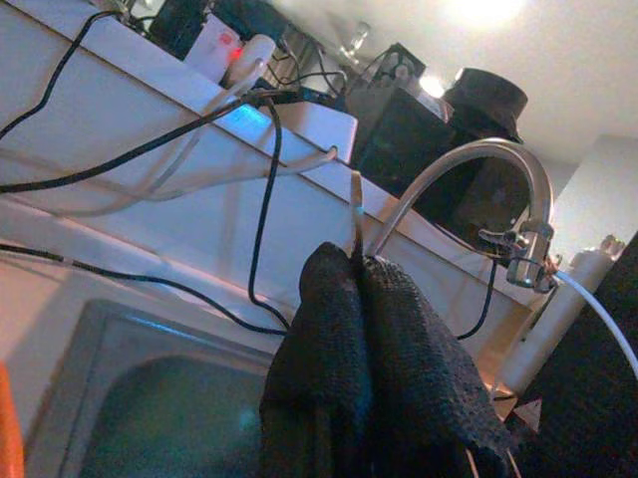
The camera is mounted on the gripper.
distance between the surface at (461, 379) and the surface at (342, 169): 43.9 centimetres
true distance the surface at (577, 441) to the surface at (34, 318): 62.5 centimetres
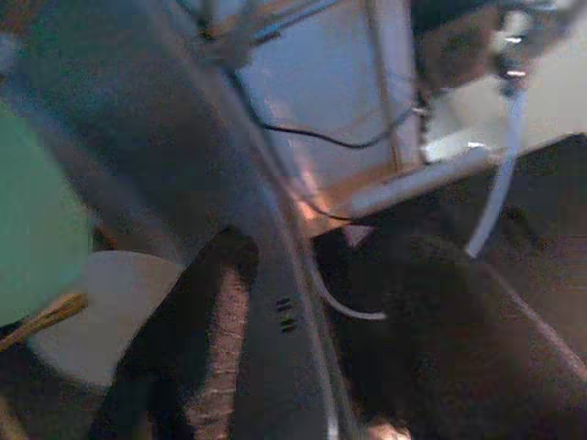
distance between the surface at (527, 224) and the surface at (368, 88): 29.8 centimetres
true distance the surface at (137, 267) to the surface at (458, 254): 36.2 centimetres
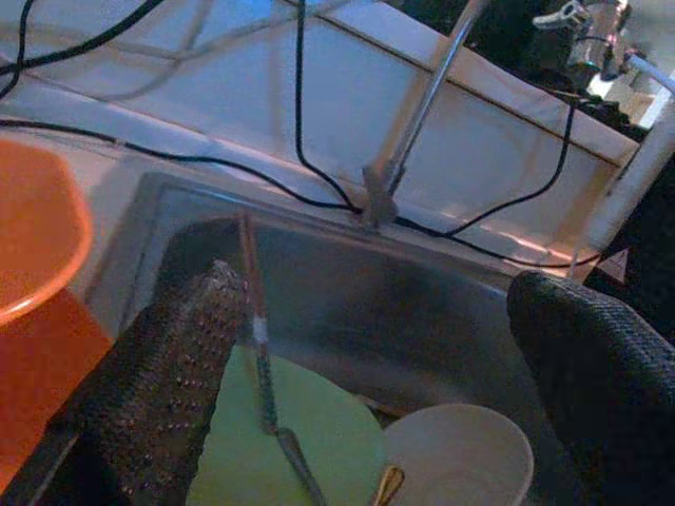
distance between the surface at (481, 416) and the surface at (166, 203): 37.5 centimetres
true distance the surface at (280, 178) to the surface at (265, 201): 4.8 centimetres
